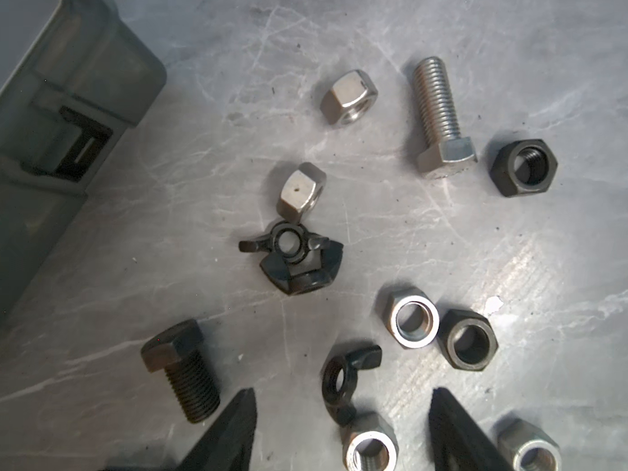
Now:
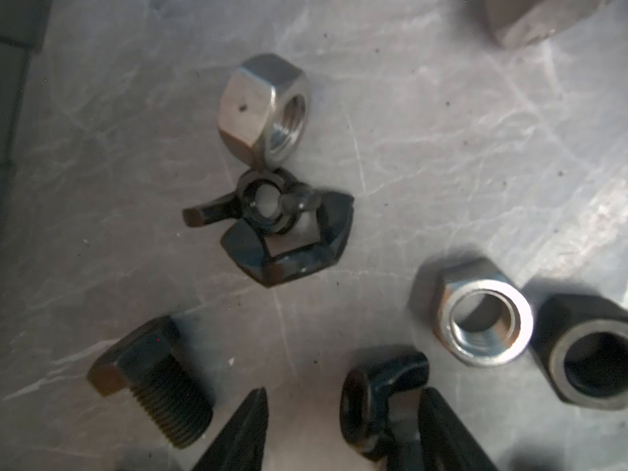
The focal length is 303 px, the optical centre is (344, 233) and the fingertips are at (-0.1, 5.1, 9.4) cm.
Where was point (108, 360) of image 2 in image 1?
[163, 343]
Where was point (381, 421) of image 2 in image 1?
[349, 394]
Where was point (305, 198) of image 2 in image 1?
[320, 241]
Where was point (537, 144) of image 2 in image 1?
[441, 227]
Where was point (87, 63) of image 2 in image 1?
[171, 140]
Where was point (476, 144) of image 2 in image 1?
[411, 223]
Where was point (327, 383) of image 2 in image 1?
[311, 371]
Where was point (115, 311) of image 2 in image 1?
[146, 316]
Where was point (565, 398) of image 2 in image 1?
[454, 365]
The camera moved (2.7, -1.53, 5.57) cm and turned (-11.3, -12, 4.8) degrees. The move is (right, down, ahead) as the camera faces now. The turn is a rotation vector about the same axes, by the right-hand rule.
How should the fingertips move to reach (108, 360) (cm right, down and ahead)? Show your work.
Match in image 1: (163, 343)
Lens distortion: small
Without the rotation = (163, 343) rotated by (11.3, 12, -4.8) degrees = (253, 283)
Shift in x = 253 - 108 = 145 px
Pixels from centre = 253 - 344 = -91 px
Depth = (focal length · move right - pixels from centre · move ahead) / shift = (303 · 2.7 - (-91) · 5.57) / 145 = (818.1 - (-506.87)) / 145 = 1324.97 / 145 = 9.1 cm
Right of the camera ≈ -7.1 cm
Down from the camera ≈ 3.6 cm
From the fingertips = (right, down, depth) - fingertips = (-7.1, 3.6, 9.1) - (-0.1, 5.1, 9.4) = (-7.0, -1.5, -0.3) cm
Between the fingers? no
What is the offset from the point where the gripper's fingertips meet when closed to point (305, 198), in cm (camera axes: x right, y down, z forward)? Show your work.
Match in image 1: (320, 241)
Lens distortion: small
Without the rotation = (320, 241) rotated by (11.3, 12, -4.8) degrees = (382, 180)
Shift in x = 382 - 305 = 77 px
Pixels from centre = 382 - 344 = 38 px
Depth = (focal length · move right - pixels from centre · move ahead) / shift = (303 · 2.7 - 38 · 5.57) / 77 = (818.1 - 211.66) / 77 = 606.44 / 77 = 7.9 cm
Right of the camera = (x - centre x) · depth / focal length = (305 - 344) · 7.9 / 303 = -1.0 cm
Down from the camera = (y - centre y) · depth / focal length = (198 - 233) · 7.9 / 303 = -0.9 cm
From the fingertips = (right, down, depth) - fingertips = (-1.0, -0.9, 7.9) - (-0.1, 5.1, 9.4) = (-0.9, -6.0, -1.5) cm
Between the fingers? no
